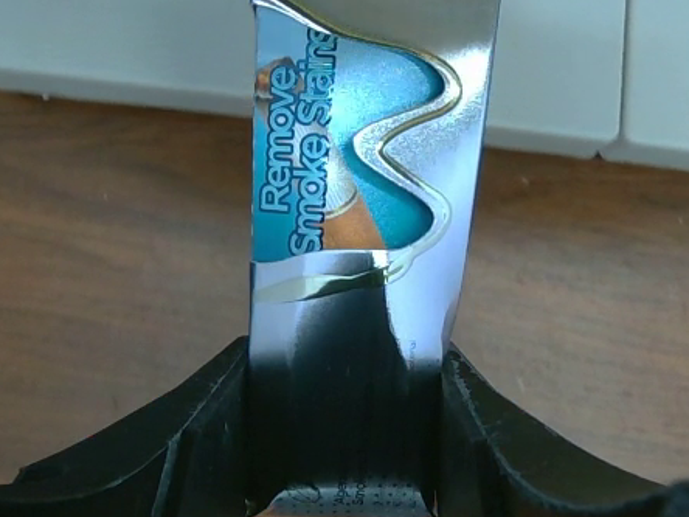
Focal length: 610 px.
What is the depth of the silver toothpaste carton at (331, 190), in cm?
11.5
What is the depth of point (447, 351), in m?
0.13
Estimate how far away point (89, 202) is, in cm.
22.7
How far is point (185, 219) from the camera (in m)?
0.23
